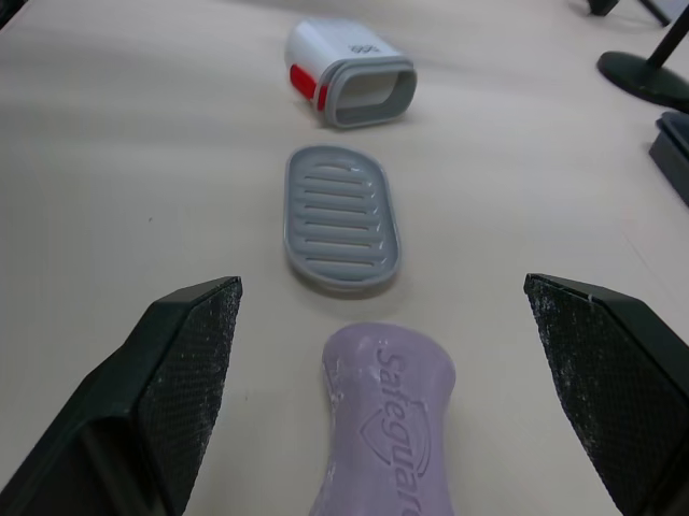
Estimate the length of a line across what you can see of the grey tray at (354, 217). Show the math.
True size: about 6.1 cm
Edge pixels: (284, 217), (394, 217)
Apparent size = 394 - 284 = 110 px
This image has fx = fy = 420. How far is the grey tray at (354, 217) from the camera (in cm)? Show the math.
Depth = focal length * true size / apparent size = 420 * 6.1 / 110 = 23.3 cm
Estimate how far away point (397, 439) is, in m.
0.13
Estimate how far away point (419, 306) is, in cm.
20.6
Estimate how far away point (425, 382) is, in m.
0.15
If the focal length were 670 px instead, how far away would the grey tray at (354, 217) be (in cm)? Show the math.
Depth = focal length * true size / apparent size = 670 * 6.1 / 110 = 37.2 cm
